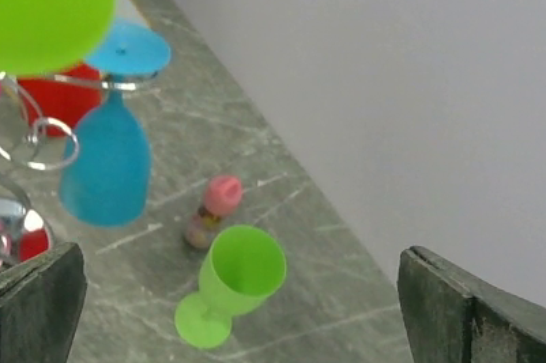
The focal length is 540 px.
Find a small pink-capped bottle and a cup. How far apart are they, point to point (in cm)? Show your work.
Small pink-capped bottle: at (222, 195), depth ≈ 63.6 cm
Cup: at (244, 269), depth ≈ 60.4 cm
Difference in the image plane ≈ 8.8 cm
Depth difference = 63.6 − 60.4 = 3.2 cm
Total distance = √(difference in the image plane² + depth difference²) = √(8.8² + 3.2²) = 9.4 cm
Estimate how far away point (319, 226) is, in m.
0.831
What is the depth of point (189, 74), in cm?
91.9
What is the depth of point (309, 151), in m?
0.869
